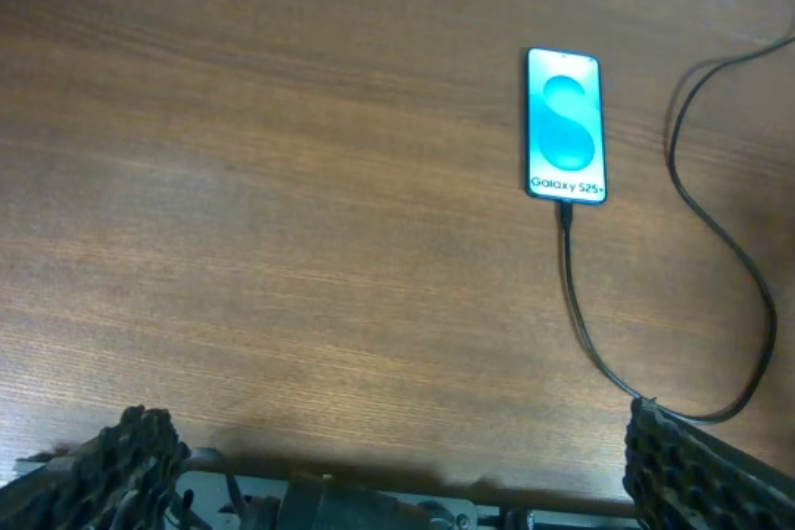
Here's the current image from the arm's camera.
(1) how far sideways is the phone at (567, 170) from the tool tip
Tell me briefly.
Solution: Approximately 6 in right.
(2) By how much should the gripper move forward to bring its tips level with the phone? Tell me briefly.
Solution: About 14 in along the axis.
